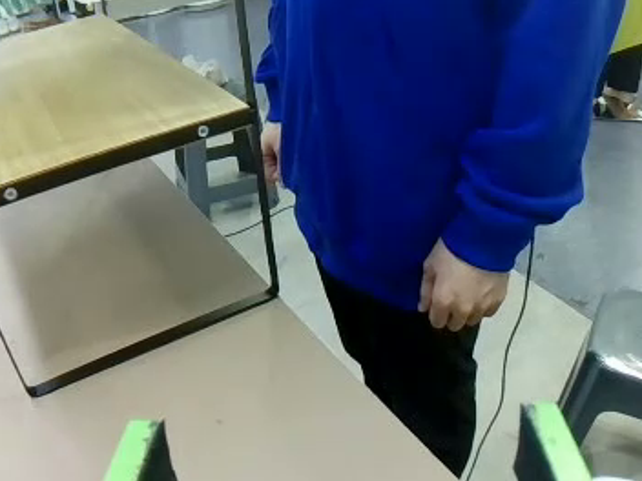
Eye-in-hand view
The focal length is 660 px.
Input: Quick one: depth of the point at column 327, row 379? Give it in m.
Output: 0.444 metres
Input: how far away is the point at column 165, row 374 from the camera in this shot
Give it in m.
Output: 0.453 metres
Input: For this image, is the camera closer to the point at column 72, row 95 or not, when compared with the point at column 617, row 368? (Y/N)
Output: Y
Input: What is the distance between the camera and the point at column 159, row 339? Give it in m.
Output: 0.477 metres
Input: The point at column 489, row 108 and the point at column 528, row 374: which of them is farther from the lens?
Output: The point at column 528, row 374
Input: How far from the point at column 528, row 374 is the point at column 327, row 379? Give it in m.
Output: 1.218 metres
